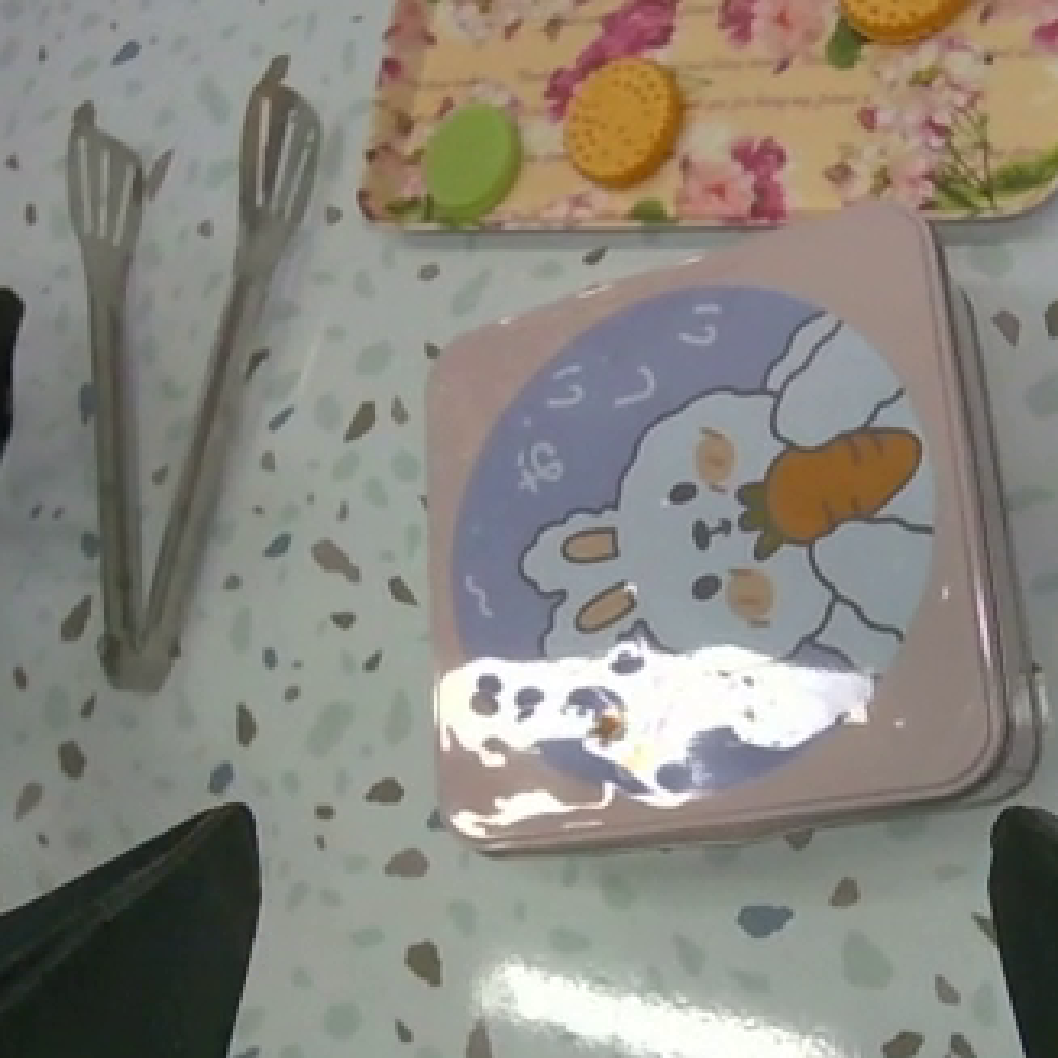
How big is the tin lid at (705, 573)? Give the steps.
True size ≈ 18.2 cm
Edges: (657, 271), (748, 834)
Size in the image = √((748 − 657)² + (834 − 271)²) = 570 px
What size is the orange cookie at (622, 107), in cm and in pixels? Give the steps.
True size ≈ 5.0 cm
Edges: (622, 59), (622, 186)
Size in the image = 186 − 59 = 127 px
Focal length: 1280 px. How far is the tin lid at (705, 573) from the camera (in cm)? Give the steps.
Distance from the camera = focal length × true size ÷ size in the image = 1280 × 18.2 ÷ 570 = 40.9 cm
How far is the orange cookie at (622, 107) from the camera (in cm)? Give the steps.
Distance from the camera = focal length × true size ÷ size in the image = 1280 × 5.0 ÷ 127 = 50.4 cm
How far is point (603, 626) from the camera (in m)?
0.396
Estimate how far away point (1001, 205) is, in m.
0.418
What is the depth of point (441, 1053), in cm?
48.1
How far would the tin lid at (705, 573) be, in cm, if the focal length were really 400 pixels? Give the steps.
Distance from the camera = focal length × true size ÷ size in the image = 400 × 18.2 ÷ 570 = 12.8 cm
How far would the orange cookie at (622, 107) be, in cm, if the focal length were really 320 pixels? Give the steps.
Distance from the camera = focal length × true size ÷ size in the image = 320 × 5.0 ÷ 127 = 12.6 cm
